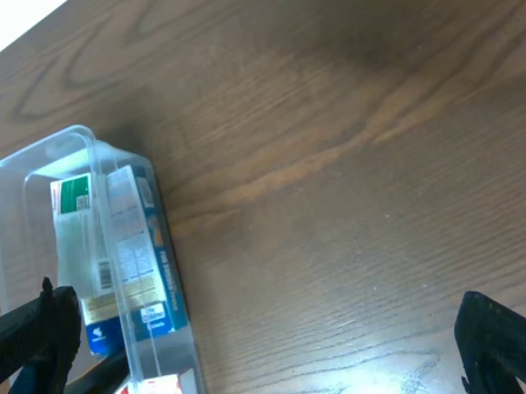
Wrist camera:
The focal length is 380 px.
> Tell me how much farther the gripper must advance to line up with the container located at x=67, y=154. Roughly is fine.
Still 11 inches.
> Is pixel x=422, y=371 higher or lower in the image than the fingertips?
Pixel x=422, y=371 is lower in the image.
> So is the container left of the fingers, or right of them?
The answer is left.
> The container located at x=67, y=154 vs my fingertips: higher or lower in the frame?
In the frame, the container located at x=67, y=154 appears higher than the fingertips.
